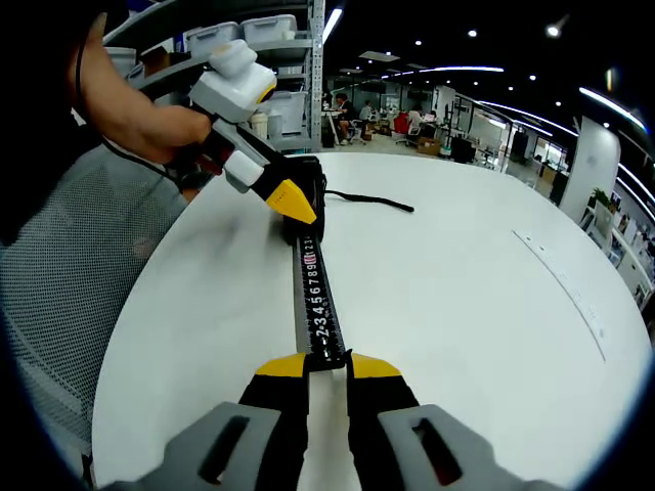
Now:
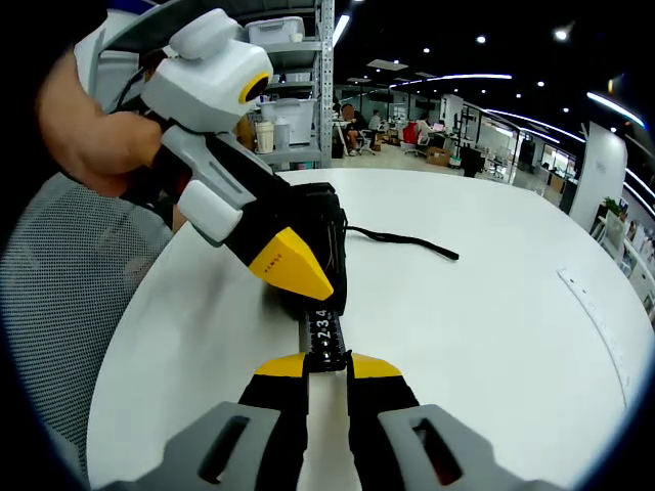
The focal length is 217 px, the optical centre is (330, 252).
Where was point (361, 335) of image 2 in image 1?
[334, 250]
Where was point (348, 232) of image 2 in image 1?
[328, 194]
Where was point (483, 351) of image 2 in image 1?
[427, 267]
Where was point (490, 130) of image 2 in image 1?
[483, 121]
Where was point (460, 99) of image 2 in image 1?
[452, 91]
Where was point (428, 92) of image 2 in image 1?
[420, 83]
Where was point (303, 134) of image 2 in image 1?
[295, 124]
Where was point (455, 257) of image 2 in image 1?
[411, 211]
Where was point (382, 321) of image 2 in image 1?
[349, 244]
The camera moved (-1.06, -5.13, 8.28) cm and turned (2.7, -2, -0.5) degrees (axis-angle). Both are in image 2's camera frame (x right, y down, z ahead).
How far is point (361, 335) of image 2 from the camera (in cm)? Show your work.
Same point in image 1: (334, 250)
Lens distortion: small
Corrected for the turn = (334, 250) rotated by (-2.7, 2, 0.5) degrees = (342, 260)
Parallax in y = 260 − 335 = -75 px
Pixels from centre = 260 − 252 = 8 px
Depth = (focal length × move down − pixels from centre × move ahead) / parallax = (217 × (-5.13) − 8 × 8.28) / (-75) = (-1113.21 − 66.24) / (-75) = -1179.45 / (-75) = 15.7 cm
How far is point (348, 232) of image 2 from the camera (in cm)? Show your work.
Same point in image 1: (328, 194)
Lens distortion: small
Corrected for the turn = (328, 194) rotated by (-2.7, 2, 0.5) degrees = (336, 205)
Parallax in y = 205 − 232 = -27 px
Pixels from centre = 205 − 252 = -47 px
Depth = (focal length × move down − pixels from centre × move ahead) / parallax = (217 × (-5.13) − (-47) × 8.28) / (-27) = (-1113.21 − (-389.16)) / (-27) = -724.05 / (-27) = 26.8 cm
